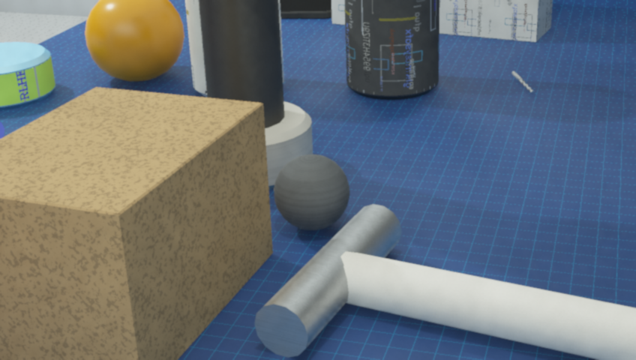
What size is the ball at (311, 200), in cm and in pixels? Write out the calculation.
Physical span ≈ 4.1 cm
Endpoints: (311, 154), (311, 229)
Span in pixels = 229 − 154 = 75 px
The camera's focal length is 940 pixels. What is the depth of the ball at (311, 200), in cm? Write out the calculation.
Depth = focal length × physical span ÷ span in pixels = 940 × 4.1 ÷ 75 = 51.4 cm
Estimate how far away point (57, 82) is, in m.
0.813
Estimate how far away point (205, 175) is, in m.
0.427
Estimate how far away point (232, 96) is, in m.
0.578
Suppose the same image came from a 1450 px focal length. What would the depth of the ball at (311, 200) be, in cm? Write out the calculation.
Depth = focal length × physical span ÷ span in pixels = 1450 × 4.1 ÷ 75 = 79.3 cm
